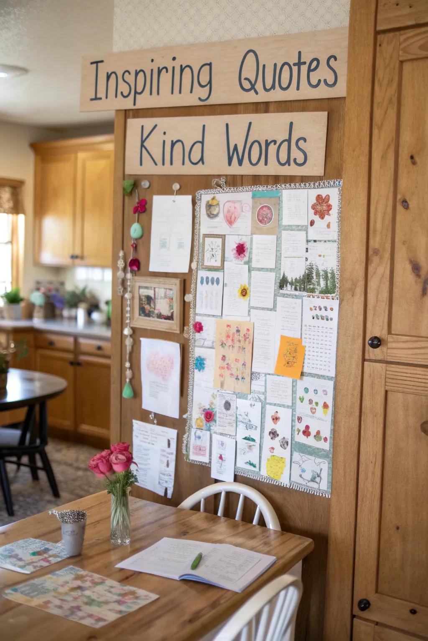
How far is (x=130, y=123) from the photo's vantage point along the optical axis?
2242mm

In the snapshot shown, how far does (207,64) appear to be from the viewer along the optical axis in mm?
2049

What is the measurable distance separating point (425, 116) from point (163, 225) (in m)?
0.97

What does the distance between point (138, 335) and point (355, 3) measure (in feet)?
4.20

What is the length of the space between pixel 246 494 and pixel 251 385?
0.33 metres

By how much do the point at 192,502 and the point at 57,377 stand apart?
3.00 meters

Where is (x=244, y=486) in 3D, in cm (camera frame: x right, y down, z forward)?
(9, 51, 199)

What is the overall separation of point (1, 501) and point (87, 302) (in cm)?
223

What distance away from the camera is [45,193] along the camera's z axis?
19.1 ft

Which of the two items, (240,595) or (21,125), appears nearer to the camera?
(240,595)

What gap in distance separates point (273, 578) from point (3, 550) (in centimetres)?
70

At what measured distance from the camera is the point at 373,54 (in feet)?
5.20

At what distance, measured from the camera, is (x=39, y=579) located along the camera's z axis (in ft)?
4.97

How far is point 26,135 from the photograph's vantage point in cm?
586

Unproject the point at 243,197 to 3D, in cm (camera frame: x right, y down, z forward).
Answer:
(9, -39, 201)

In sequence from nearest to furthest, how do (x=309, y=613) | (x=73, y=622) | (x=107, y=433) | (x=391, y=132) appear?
1. (x=73, y=622)
2. (x=391, y=132)
3. (x=309, y=613)
4. (x=107, y=433)

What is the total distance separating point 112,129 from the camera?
568 centimetres

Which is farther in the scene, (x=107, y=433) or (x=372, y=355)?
(x=107, y=433)

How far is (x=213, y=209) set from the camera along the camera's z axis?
6.84ft

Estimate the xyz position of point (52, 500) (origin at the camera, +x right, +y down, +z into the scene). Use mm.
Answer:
(-1024, 1144, 4082)

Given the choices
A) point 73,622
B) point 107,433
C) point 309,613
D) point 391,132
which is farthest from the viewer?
point 107,433

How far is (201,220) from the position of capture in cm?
212
